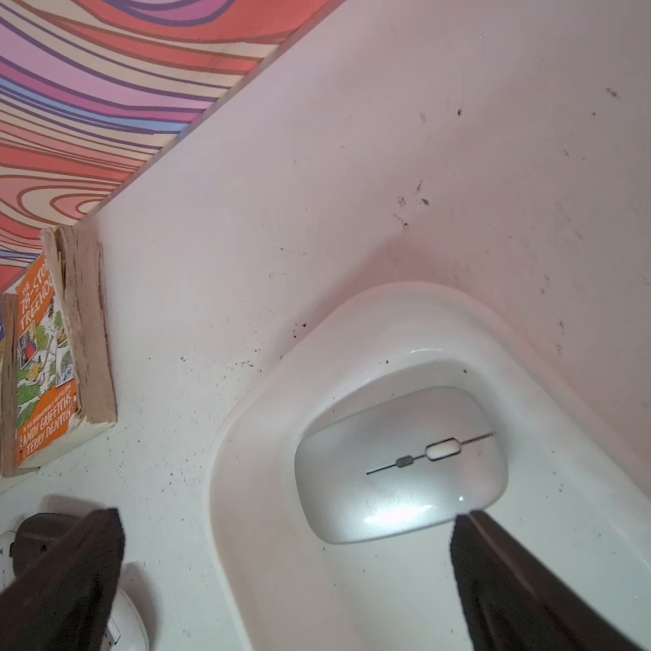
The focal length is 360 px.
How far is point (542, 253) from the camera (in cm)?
18.7
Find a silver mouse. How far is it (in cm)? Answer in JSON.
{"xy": [407, 464], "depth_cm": 17.7}
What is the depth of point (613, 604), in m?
0.149
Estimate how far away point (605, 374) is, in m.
0.165
